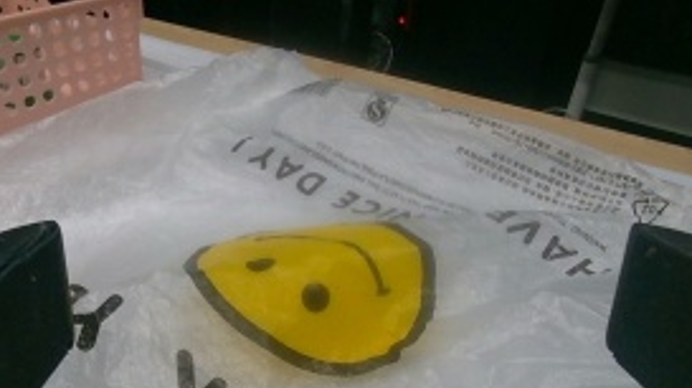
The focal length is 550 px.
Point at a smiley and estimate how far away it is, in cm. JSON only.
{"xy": [323, 290], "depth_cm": 22.6}
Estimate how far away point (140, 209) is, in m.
0.313
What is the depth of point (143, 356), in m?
0.221
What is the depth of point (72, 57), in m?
0.398
